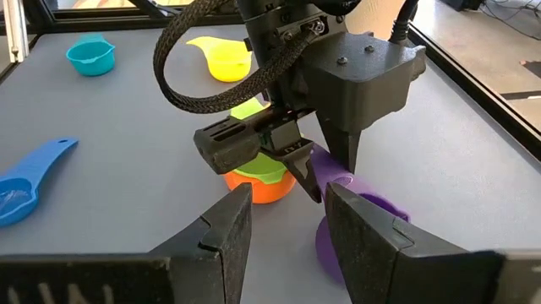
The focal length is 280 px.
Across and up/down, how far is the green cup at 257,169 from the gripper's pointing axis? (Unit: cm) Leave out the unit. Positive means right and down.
[-2, 4]
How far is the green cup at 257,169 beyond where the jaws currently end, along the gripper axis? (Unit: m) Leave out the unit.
0.13
